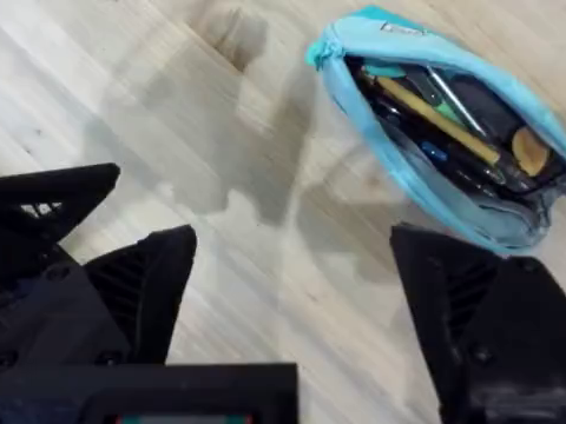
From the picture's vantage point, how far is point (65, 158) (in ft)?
1.578

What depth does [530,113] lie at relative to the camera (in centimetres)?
27.0

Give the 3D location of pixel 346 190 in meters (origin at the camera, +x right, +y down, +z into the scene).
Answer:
(0.059, -0.021, 0.403)

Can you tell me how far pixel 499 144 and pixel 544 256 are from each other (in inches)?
4.45

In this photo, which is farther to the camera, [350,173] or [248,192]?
[248,192]

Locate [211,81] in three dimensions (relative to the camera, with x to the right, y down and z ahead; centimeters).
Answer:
(-7.0, -12.8, 42.1)

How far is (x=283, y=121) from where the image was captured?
1.340 feet

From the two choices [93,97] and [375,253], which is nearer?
[375,253]

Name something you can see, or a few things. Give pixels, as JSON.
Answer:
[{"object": "bag", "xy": [498, 100]}]

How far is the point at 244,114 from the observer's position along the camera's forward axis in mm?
418

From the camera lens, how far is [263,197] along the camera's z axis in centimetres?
42.6

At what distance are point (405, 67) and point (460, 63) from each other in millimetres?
63

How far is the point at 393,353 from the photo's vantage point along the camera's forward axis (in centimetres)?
41.7

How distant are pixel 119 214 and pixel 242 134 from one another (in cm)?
16.8

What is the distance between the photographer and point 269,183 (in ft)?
1.386

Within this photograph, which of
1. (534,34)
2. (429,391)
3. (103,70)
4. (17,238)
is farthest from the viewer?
(103,70)

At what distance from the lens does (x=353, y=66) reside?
34.9cm

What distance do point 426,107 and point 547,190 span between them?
112 mm
